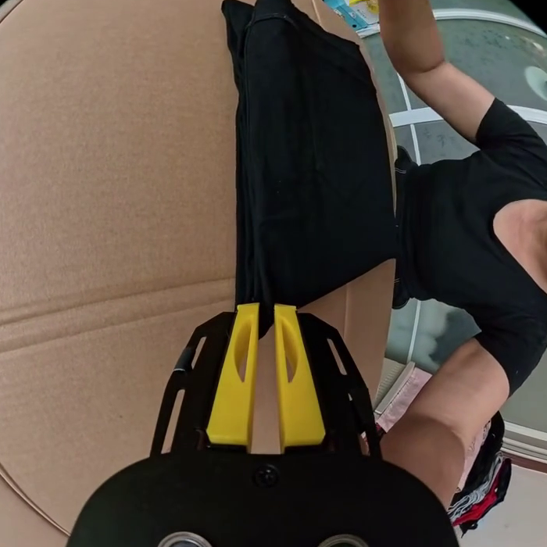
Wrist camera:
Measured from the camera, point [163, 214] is 208 millimeters away.
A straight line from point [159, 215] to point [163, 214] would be 5 millimeters long.
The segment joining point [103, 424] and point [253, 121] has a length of 392 millimeters.
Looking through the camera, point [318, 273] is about 319 millimeters away.
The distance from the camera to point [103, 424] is 162 millimeters.
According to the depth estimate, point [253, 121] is 229 millimeters from the camera.
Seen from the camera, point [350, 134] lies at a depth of 346 millimeters.
